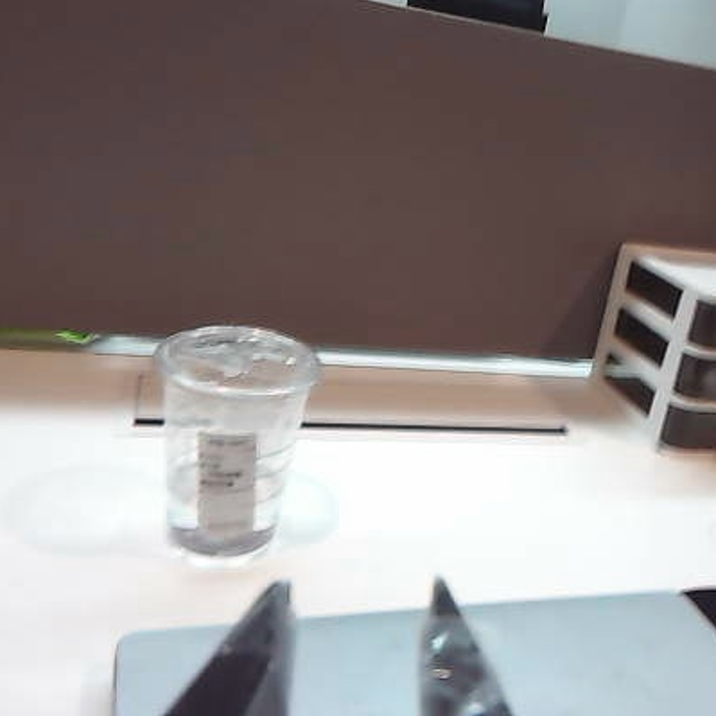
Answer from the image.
Along the tool axis, the cup sits beyond the tool tip by 29.7 cm.
Aligning the TCP with the cup requires a shift to the left.
